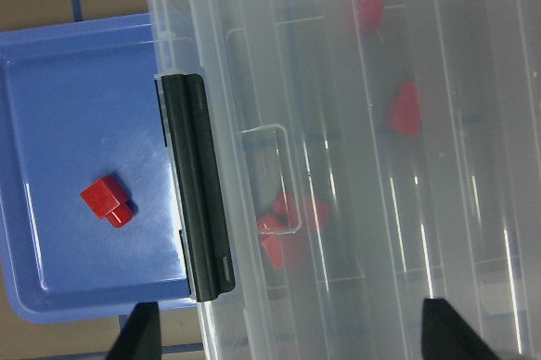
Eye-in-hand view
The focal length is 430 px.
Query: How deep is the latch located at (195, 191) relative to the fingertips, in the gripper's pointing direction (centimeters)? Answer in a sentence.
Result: Ignoring sideways offset, the latch located at (195, 191) is ahead of the fingertips along the approach axis by 16.7 cm.
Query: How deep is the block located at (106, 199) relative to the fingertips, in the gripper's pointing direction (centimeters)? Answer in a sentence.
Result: Ignoring sideways offset, the block located at (106, 199) is ahead of the fingertips along the approach axis by 31.4 cm.
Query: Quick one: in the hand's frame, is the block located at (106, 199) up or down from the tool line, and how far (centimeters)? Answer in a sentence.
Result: The gripper's vertical error to the block located at (106, 199), expressed in its own frame, is 2.8 cm down.
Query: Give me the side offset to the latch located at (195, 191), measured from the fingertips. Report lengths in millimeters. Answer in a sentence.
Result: Relative to the jaws, the side-to-side position of the latch located at (195, 191) is 59 mm left.
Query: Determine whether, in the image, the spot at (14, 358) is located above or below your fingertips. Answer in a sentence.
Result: The spot at (14, 358) appears below the fingertips in the image.
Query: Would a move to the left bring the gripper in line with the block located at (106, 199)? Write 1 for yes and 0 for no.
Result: 1
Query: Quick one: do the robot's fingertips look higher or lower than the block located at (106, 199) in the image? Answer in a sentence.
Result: The robot's fingertips are lower in the image.
